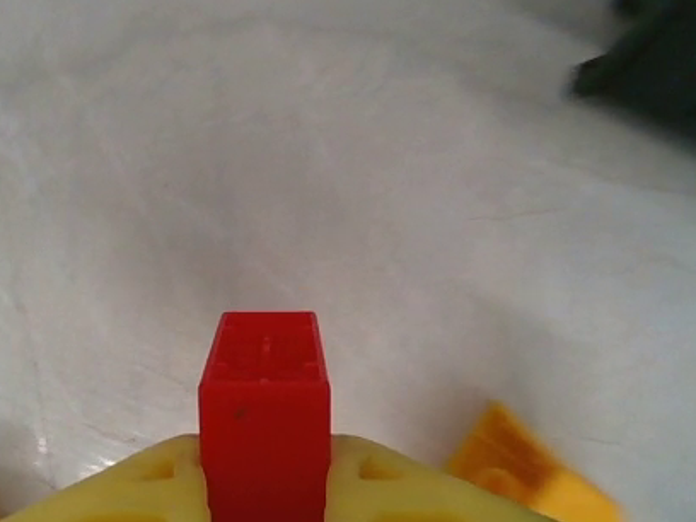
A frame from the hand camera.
Query: For my depth test, please say which of the red lego at (265, 393) and the surface at (575, 415) is the farther object.
Result: The surface at (575, 415) is farther.
Query: What's the camera depth reading for the surface at (640, 214)? In mm, please. Roughly is fine.
Result: That's 148 millimeters.
Query: Does the camera see the surface at (562, 154) from a shorter distance than the surface at (592, 490)?
Result: Nope.
Query: the depth at the surface at (127, 178)? In mm, please. Roughly is fine.
Result: I'd say 128 millimeters.
Query: I want to know how far the surface at (273, 86) is from the camera. In mm, please. Roughly is fine.
Result: Estimated at 130 millimeters.
Query: the surface at (212, 280) further than 57 millimeters from cam
Result: Yep.
